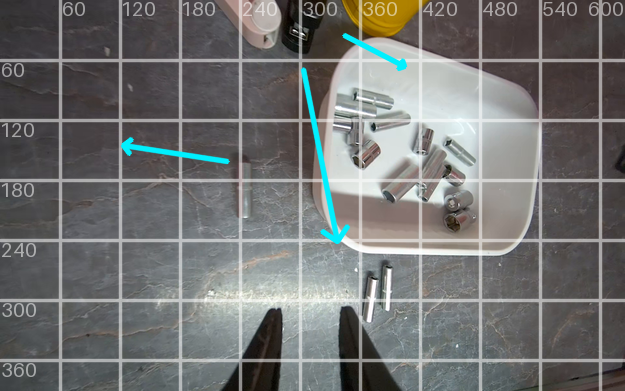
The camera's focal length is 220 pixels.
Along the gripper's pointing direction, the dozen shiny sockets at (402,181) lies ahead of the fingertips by 16.2 centimeters.
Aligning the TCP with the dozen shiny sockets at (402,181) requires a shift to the right.
